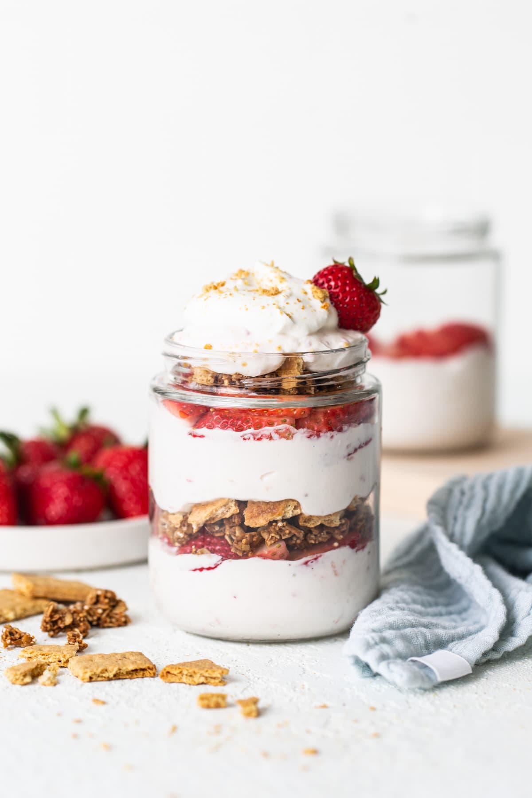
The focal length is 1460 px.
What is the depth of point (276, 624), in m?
0.499
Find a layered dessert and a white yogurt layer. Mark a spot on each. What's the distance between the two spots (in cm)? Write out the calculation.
Layered dessert: at (264, 464), depth ≈ 48.3 cm
White yogurt layer: at (264, 593), depth ≈ 49.4 cm
Difference in the image plane ≈ 4.4 cm
Depth difference = 49.4 - 48.3 = 1.1 cm
Distance = √(difference in the image plane² + depth difference²) = √(4.4² + 1.1²) = 4.5 cm
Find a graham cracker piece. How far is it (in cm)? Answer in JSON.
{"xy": [111, 666], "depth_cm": 47.9}
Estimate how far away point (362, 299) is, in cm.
50.4
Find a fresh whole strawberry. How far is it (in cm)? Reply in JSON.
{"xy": [64, 495], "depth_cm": 59.5}
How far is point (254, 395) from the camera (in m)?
0.485
